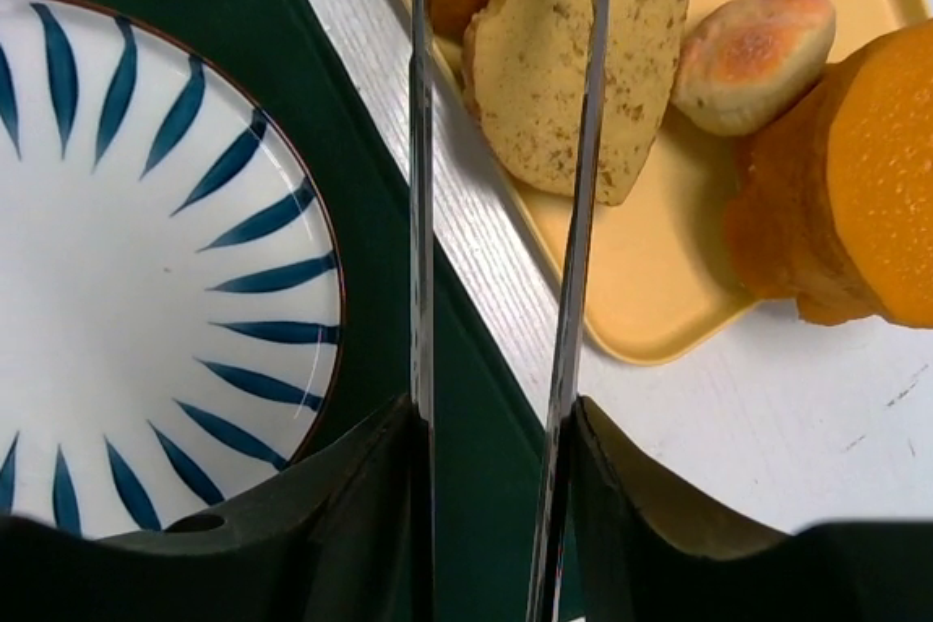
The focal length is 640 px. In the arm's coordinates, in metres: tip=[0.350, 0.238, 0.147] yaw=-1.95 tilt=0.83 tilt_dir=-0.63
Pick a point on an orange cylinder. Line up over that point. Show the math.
Orange cylinder: at (909, 182)
Going straight down, the gripper lands at: (434, 356)
Gap right in the picture ≈ 0.154 m
Gap up in the picture ≈ 0.065 m
Picture right, in the arm's axes = (cos(yaw), sin(yaw)) = (cos(-1.95), sin(-1.95)) = (-0.370, -0.929)
Picture up, in the arm's axes = (-sin(yaw), cos(yaw)) = (0.929, -0.370)
Move = gap right * picture right + gap up * picture up = 0.154 * (-0.370, -0.929) + 0.065 * (0.929, -0.370) = (0.003, -0.167) m
Target = tip + move = (0.350, 0.238) + (0.003, -0.167) = (0.353, 0.071) m
Length of the move = sqrt(0.003^2 + (-0.167)^2) = 0.167 m
Lined up to begin with (within 0.02 m)? 0.167 >= 0.02, so no
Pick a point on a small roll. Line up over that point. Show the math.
Small roll: at (755, 52)
Going straight down, the gripper lands at: (434, 356)
Gap right in the picture ≈ 0.114 m
Gap up in the picture ≈ 0.114 m
Picture right, in the arm's axes = (cos(yaw), sin(yaw)) = (cos(-1.95), sin(-1.95)) = (-0.370, -0.929)
Picture up, in the arm's axes = (-sin(yaw), cos(yaw)) = (0.929, -0.370)
Move = gap right * picture right + gap up * picture up = 0.114 * (-0.370, -0.929) + 0.114 * (0.929, -0.370) = (0.064, -0.148) m
Target = tip + move = (0.350, 0.238) + (0.064, -0.148) = (0.414, 0.090) m
Length of the move = sqrt(0.064^2 + (-0.148)^2) = 0.161 m
Lined up to begin with (within 0.02 m)? 0.161 >= 0.02, so no
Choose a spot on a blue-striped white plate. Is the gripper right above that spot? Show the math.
Blue-striped white plate: at (148, 263)
Going straight down, the gripper lands at: (434, 356)
Gap right in the picture ≈ -0.103 m
Gap up in the picture ≈ 0.035 m
Picture right, in the arm's axes = (cos(yaw), sin(yaw)) = (cos(-1.95), sin(-1.95)) = (-0.370, -0.929)
Picture up, in the arm's axes = (-sin(yaw), cos(yaw)) = (0.929, -0.370)
Move = gap right * picture right + gap up * picture up = -0.103 * (-0.370, -0.929) + 0.035 * (0.929, -0.370) = (0.071, 0.083) m
Target = tip + move = (0.350, 0.238) + (0.071, 0.083) = (0.421, 0.321) m
Length of the move = sqrt(0.071^2 + 0.083^2) = 0.109 m
Lined up (within 0.02 m)? 0.109 >= 0.02, so no
